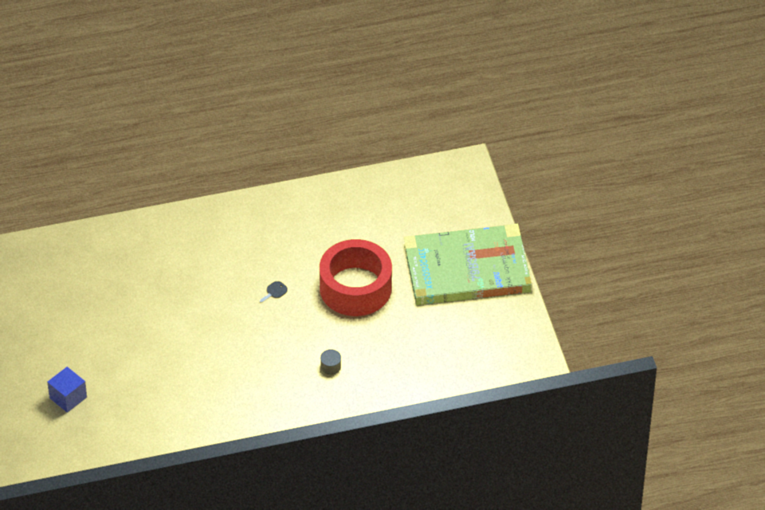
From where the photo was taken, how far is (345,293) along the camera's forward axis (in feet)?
14.943

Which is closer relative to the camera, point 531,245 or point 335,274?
point 335,274

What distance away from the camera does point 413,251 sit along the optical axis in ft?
15.239

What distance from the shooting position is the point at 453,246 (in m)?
4.651

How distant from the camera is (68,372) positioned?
4.473 meters

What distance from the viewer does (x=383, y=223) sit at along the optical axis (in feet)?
15.433

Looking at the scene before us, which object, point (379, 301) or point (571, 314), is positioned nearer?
point (379, 301)

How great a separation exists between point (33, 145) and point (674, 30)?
1.217 m

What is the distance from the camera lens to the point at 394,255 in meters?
4.664

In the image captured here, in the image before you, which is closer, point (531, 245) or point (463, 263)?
point (463, 263)

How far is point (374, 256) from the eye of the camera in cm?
460.9

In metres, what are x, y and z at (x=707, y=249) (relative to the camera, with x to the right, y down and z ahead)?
(0.573, -0.009, 5.605)

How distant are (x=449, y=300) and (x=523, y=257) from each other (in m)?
0.130

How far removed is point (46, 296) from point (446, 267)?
58.3 cm

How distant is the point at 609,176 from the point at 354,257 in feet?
3.884

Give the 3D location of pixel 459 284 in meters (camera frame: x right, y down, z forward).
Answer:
(0.112, 0.043, 4.604)

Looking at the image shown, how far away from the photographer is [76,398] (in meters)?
4.472
